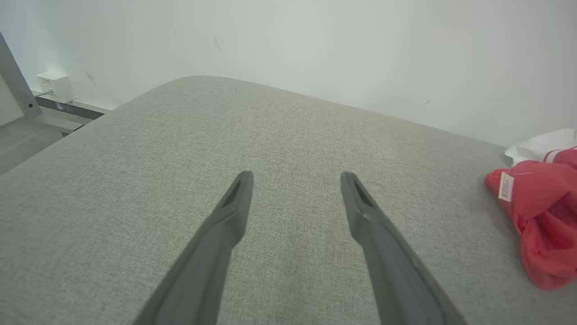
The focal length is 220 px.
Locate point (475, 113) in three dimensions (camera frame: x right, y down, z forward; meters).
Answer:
(0.492, -0.155, 0.567)

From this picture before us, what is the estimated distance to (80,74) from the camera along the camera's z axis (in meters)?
0.690

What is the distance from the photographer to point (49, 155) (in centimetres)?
21.8

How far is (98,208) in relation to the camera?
179 millimetres

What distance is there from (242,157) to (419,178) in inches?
8.12

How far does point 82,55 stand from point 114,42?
0.465 feet

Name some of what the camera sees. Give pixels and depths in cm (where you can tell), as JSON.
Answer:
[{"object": "white wall box", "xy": [52, 85], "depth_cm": 69.0}, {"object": "metal frame leg", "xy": [18, 90]}, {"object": "garment", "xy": [540, 216]}]

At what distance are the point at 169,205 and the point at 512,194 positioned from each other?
1.118 feet

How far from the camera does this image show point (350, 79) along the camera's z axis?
0.574 metres

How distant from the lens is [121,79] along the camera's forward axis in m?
0.679

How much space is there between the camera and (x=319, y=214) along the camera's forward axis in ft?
0.656

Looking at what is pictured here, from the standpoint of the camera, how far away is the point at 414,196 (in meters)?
0.233

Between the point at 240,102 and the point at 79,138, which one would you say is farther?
the point at 240,102

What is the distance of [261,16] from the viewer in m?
0.526

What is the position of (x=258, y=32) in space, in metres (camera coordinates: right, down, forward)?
(-0.079, -0.350, 0.547)

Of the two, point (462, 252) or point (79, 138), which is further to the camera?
point (79, 138)

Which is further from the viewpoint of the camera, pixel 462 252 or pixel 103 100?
pixel 103 100

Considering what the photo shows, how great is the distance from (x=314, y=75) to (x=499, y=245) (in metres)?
0.520
